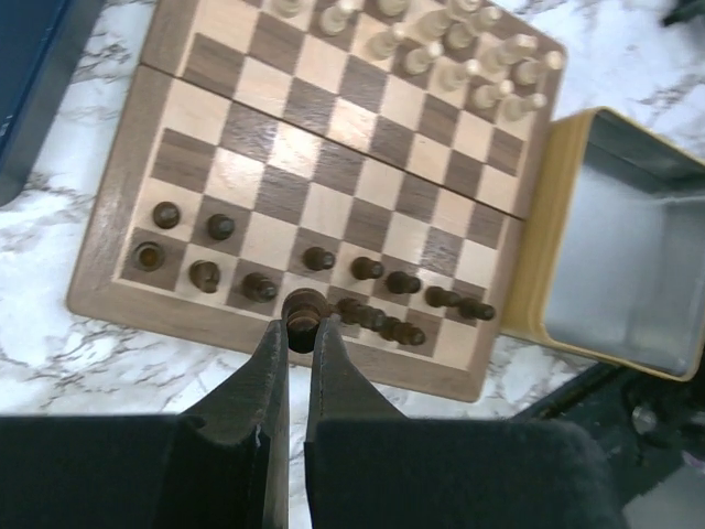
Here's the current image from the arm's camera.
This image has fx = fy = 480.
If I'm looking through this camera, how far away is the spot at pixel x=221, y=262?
about 283mm
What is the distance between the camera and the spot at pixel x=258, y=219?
about 290mm
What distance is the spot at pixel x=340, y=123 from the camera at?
about 309mm
